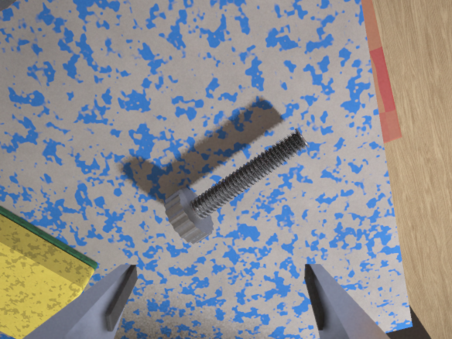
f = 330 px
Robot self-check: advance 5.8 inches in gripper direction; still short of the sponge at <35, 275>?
no

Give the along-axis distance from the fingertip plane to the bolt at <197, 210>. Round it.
4 inches

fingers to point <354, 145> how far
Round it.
6 inches

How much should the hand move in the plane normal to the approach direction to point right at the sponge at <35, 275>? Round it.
5 inches left, 3 inches down

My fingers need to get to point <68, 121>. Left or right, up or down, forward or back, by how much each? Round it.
4 inches left, 1 inch up, 5 inches forward

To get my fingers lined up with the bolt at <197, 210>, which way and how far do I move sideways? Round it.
1 inch left

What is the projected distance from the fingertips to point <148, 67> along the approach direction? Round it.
5 inches

